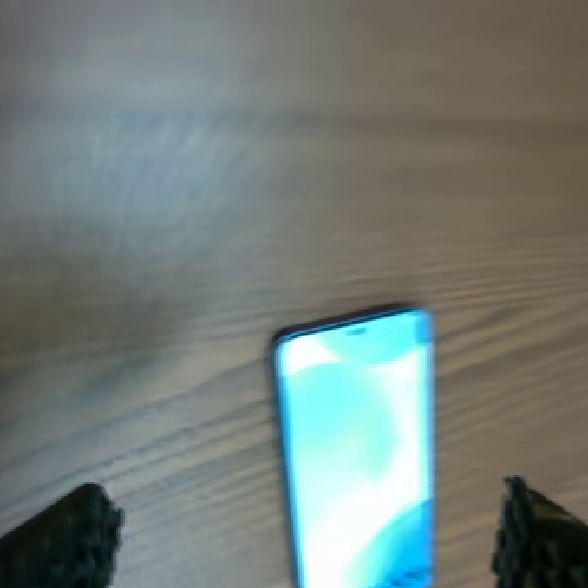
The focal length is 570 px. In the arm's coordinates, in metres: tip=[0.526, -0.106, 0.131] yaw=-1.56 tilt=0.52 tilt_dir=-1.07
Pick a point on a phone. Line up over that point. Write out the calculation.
Phone: pixel (351, 361)
Spot straight below the gripper: (147, 332)
Offset right in the image ≈ 0.083 m
Offset up in the image ≈ -0.019 m
Image right, in the arm's axes = (cos(yaw), sin(yaw)) = (cos(-1.56), sin(-1.56)) = (0.011, -1.000)
Image up, in the arm's axes = (-sin(yaw), cos(yaw)) = (1.000, 0.011)
Move = offset right · image right + offset up · image up = 0.083 · (0.011, -1.000) + (-0.019) · (1.000, 0.011) = (-0.018, -0.083) m
Goal = tip + move = (0.526, -0.106) + (-0.018, -0.083) = (0.508, -0.189) m
Distance to move = √((-0.018)² + (-0.083)²) = 0.085 m
Lined up before moving (within 0.02 m)? 0.085 ≥ 0.02, so no
